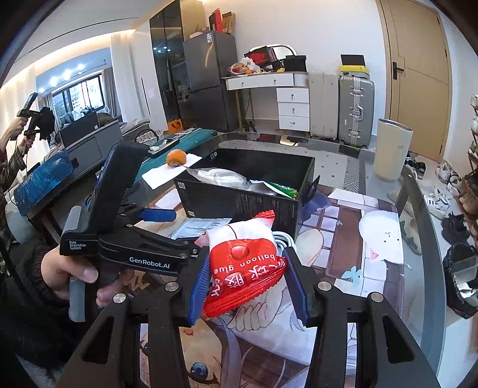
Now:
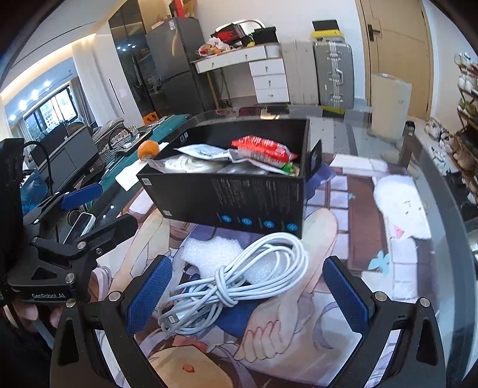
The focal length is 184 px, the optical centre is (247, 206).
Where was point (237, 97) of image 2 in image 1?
[260, 119]
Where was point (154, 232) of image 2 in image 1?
[177, 227]
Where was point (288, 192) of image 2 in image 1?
[286, 210]
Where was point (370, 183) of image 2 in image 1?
[358, 214]
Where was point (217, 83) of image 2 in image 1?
[244, 103]
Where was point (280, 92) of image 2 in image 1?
[302, 120]
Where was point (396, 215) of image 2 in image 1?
[374, 241]
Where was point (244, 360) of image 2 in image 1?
[235, 329]
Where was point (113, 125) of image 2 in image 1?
[138, 124]
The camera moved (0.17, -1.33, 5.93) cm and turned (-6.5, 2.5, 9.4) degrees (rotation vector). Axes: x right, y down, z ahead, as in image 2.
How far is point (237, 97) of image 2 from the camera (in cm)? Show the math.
In image 1: (260, 119)
Lens distortion: too large to triangulate
Estimated depth: about 217.0 cm
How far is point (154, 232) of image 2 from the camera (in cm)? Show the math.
In image 1: (177, 227)
Lens distortion: too large to triangulate
Estimated depth: about 21.5 cm
